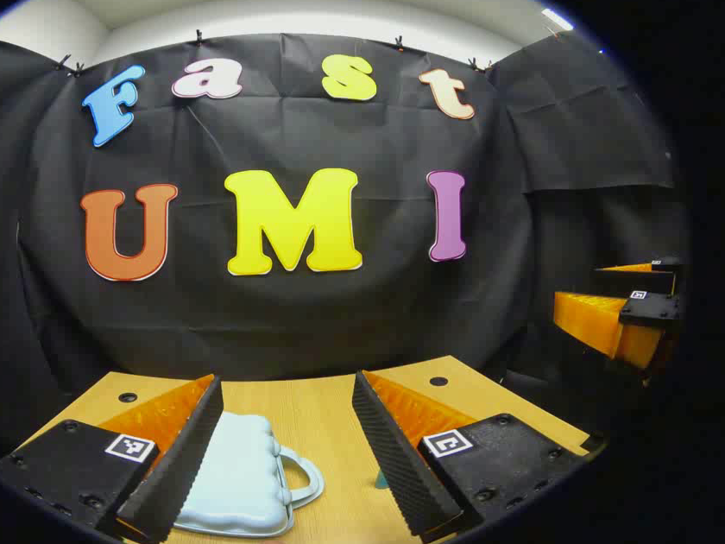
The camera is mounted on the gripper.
Prompt: Let me know the depth of the spot at pixel (x=445, y=338). (Unit: metres)
Response: approx. 0.838 meters

Prompt: I want to know how far the spot at pixel (x=123, y=125) is from the camera. (Unit: metres)
Response: approx. 0.468 meters

Prompt: Depth reading at the spot at pixel (x=506, y=199) (metres)?
Response: approx. 0.852 meters

